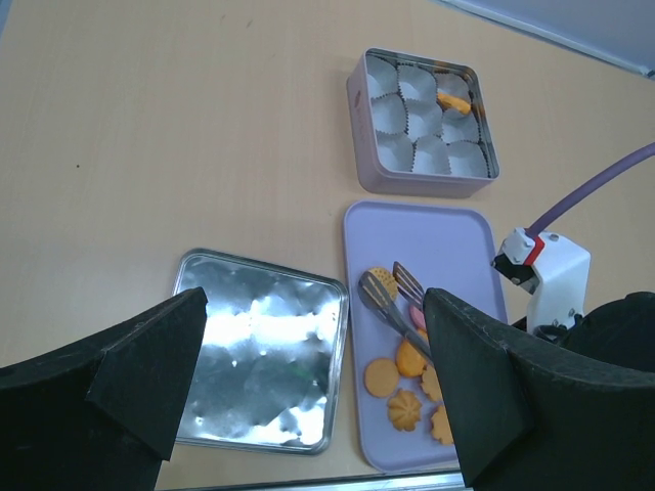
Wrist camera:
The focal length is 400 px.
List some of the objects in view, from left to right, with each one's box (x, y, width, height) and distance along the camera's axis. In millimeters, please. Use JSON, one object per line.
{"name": "silver metal tray", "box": [174, 250, 174, 204], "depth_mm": 406}
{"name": "purple tray", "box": [344, 200, 163, 273], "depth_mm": 526}
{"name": "square metal tin", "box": [347, 48, 153, 150], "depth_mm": 486}
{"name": "metal tongs", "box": [358, 271, 75, 93], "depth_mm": 463}
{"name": "orange cookie", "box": [364, 358, 36, 40], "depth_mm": 438}
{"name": "white paper cup liner", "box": [365, 55, 33, 43], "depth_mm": 517}
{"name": "orange cookie", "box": [368, 267, 30, 35], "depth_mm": 473}
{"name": "white paper cup liner", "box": [372, 94, 34, 40], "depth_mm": 511}
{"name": "white paper cup liner", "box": [377, 132, 36, 40], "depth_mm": 502}
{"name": "orange cookie", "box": [387, 389, 35, 43], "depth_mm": 432}
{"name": "orange cookie", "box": [396, 330, 32, 47], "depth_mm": 443}
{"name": "white paper cup liner", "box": [398, 65, 39, 37], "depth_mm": 531}
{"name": "white paper cup liner", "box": [405, 100, 37, 41], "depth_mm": 525}
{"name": "white paper cup liner", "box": [411, 135, 40, 40], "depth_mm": 527}
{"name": "orange cookie", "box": [421, 365, 21, 37], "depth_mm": 448}
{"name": "white paper cup liner", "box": [435, 74, 36, 29], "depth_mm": 545}
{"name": "white paper cup liner", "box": [442, 113, 38, 30], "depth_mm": 543}
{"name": "white paper cup liner", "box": [447, 141, 41, 37], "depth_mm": 543}

